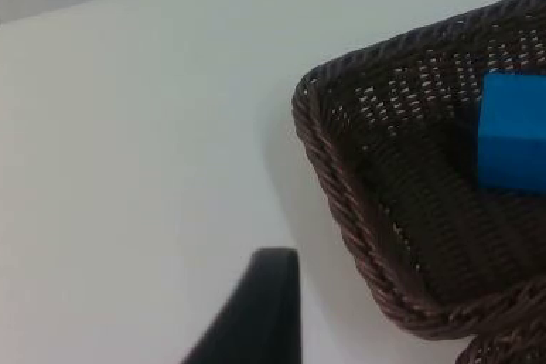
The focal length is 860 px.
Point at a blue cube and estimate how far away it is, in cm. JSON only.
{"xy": [524, 132], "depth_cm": 49.0}
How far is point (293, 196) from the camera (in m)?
0.56
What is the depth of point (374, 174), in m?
0.55
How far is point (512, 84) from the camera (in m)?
0.52
